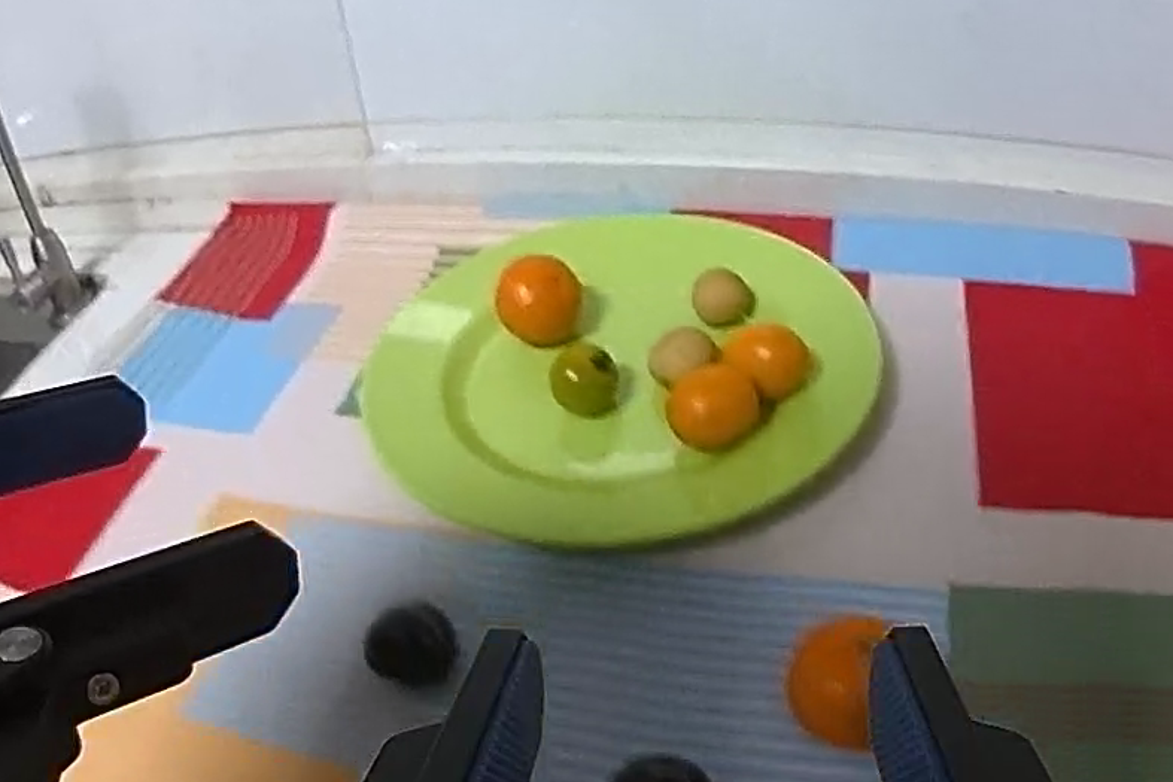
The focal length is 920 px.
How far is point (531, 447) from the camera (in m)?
0.360
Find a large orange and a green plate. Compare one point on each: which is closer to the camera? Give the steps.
Large orange: pixel (827, 674), depth ≈ 24.8 cm
Green plate: pixel (464, 419), depth ≈ 37.2 cm
Depths: 24.8 < 37.2
Answer: large orange
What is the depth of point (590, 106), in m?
0.470
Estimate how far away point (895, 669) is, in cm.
10.6
